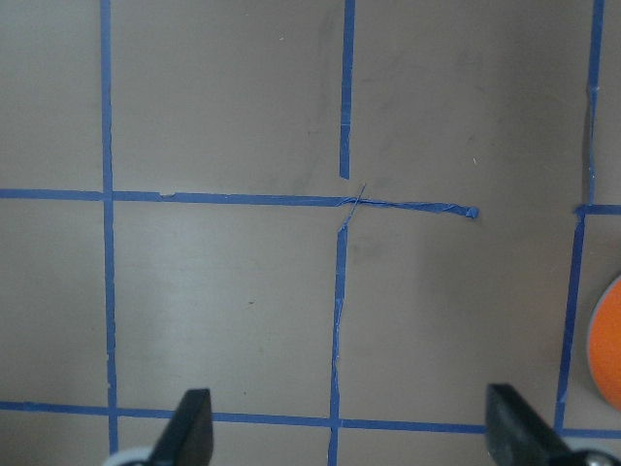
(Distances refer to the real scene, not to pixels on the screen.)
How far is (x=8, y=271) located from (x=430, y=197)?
1.492 feet

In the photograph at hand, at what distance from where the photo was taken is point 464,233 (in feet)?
1.499

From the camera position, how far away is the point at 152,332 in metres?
0.485

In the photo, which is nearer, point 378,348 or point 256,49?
point 256,49

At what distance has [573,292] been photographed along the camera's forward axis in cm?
46.0

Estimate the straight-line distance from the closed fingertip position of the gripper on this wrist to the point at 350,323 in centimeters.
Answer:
31.7

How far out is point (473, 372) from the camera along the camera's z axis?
1.556 ft

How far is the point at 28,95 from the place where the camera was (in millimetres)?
460

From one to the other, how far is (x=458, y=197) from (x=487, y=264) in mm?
75

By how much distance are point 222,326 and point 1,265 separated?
249mm

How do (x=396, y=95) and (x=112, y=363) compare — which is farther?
(x=112, y=363)

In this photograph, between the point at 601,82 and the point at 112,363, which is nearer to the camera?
the point at 601,82

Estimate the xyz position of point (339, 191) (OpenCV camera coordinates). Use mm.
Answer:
(28, -43, 457)

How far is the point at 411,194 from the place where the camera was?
45.4cm

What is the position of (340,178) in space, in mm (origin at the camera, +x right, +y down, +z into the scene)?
(29, -57, 456)

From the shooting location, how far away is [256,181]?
46.0 cm

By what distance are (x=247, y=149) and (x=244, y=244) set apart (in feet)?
0.317

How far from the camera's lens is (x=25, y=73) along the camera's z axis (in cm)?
45.7

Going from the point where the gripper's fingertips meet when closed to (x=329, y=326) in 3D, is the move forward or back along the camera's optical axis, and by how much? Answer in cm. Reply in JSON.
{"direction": "forward", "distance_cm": 31.5}

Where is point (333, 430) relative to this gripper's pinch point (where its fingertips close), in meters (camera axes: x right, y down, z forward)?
(0.011, 0.155, 0.329)

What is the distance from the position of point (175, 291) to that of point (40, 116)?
0.744 ft

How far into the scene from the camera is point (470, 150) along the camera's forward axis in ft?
1.465

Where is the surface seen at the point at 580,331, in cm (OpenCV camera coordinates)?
(27.8, 10.0, 46.5)

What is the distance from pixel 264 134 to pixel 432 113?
0.168m

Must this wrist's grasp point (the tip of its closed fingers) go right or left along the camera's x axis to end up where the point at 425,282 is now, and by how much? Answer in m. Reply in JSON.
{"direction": "right", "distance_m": 0.105}
